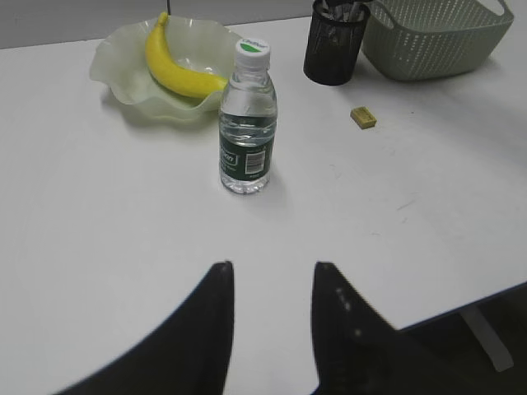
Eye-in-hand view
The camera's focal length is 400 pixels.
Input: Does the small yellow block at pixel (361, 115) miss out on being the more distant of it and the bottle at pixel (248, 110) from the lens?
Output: no
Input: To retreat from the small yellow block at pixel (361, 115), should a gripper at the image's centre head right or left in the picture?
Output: left
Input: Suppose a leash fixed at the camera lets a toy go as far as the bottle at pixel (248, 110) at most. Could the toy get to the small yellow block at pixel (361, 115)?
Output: no
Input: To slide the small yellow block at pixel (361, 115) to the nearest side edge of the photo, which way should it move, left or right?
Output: right
